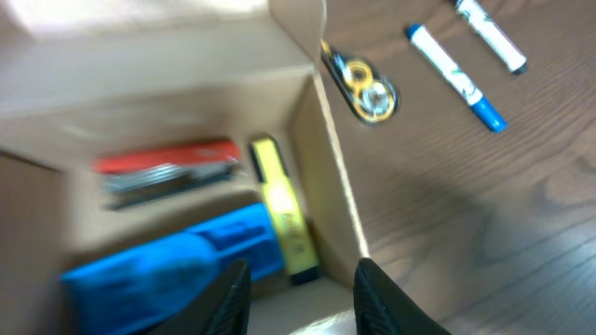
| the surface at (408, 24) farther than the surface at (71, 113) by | 0.167 meters |
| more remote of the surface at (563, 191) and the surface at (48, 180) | the surface at (563, 191) |
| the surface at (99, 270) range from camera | 0.199 meters |
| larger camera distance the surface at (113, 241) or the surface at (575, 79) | the surface at (575, 79) |
